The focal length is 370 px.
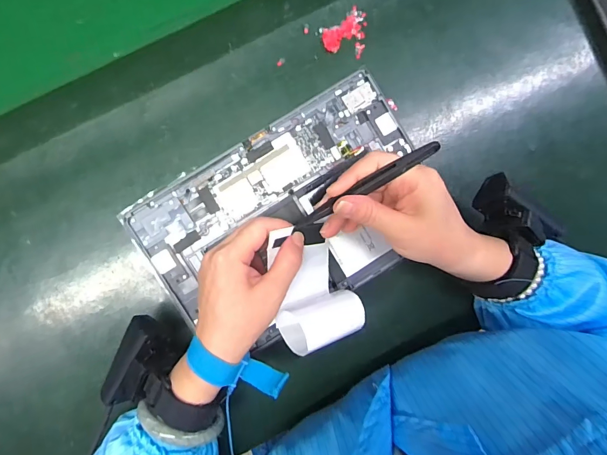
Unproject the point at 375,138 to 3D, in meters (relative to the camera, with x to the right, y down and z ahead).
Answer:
(0.065, -0.081, 0.347)

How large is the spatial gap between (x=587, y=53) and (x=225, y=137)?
37.3 cm

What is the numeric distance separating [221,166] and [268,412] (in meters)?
0.241

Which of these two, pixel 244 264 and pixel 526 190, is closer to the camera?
pixel 244 264

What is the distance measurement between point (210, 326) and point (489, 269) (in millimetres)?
213

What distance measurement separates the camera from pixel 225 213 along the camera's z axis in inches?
13.01

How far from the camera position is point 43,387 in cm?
33.8

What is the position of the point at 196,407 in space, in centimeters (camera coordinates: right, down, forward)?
(-7.9, 13.2, 26.8)

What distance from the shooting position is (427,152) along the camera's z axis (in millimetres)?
244

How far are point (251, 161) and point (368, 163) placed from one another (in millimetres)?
117

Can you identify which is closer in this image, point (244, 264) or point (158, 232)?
point (244, 264)

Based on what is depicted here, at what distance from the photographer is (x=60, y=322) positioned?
34.0cm

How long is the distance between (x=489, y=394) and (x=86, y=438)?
1.151 feet

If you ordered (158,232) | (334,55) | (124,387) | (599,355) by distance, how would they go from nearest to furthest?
(599,355)
(124,387)
(158,232)
(334,55)

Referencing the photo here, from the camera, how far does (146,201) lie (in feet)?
1.051

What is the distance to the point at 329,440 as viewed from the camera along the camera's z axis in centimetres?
28.2

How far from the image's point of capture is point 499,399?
24.7 cm

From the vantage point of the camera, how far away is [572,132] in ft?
1.284

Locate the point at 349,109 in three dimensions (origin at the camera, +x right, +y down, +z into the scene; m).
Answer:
(0.041, -0.108, 0.342)

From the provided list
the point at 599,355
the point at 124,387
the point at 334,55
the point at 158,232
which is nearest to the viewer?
the point at 599,355

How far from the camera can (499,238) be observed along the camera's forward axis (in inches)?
12.41

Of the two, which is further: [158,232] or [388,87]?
[388,87]

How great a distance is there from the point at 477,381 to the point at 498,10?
1.158 ft
